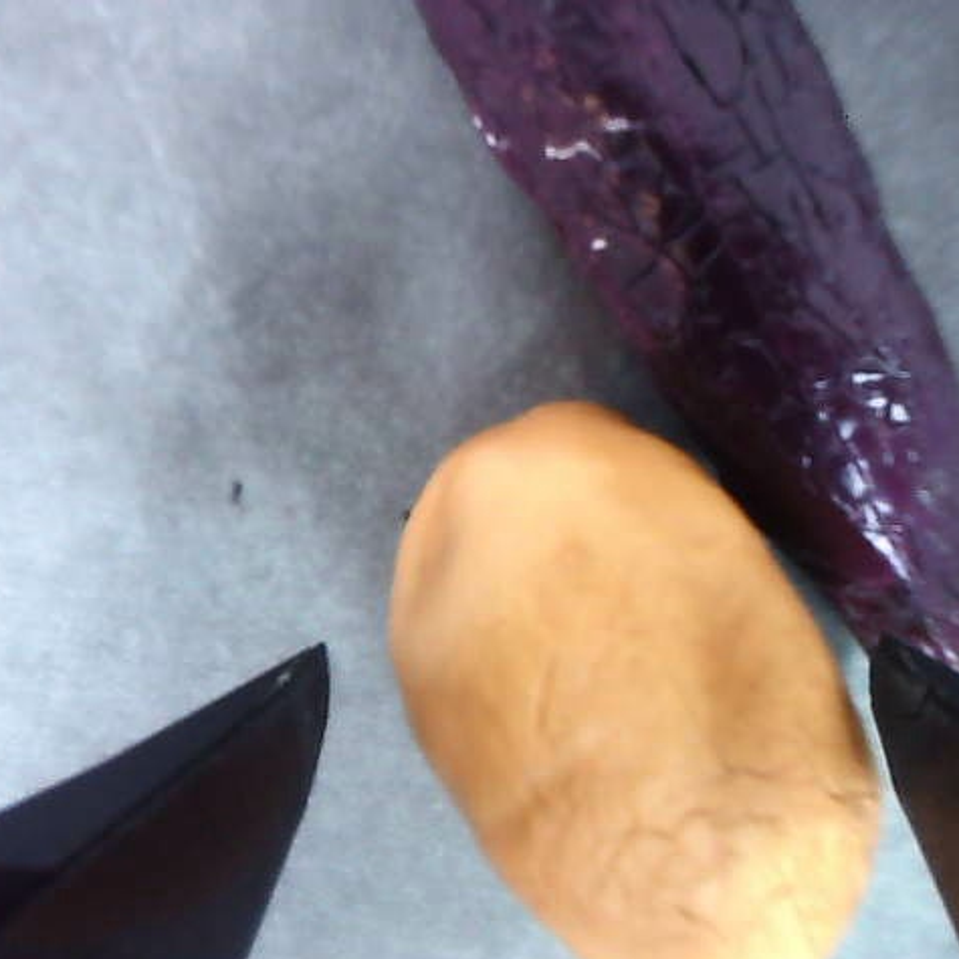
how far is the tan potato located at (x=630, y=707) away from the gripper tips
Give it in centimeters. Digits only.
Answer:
2
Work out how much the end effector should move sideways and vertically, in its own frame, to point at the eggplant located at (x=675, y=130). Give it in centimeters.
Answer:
right 1, up 7
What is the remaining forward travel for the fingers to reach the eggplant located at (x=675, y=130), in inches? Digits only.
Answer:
1
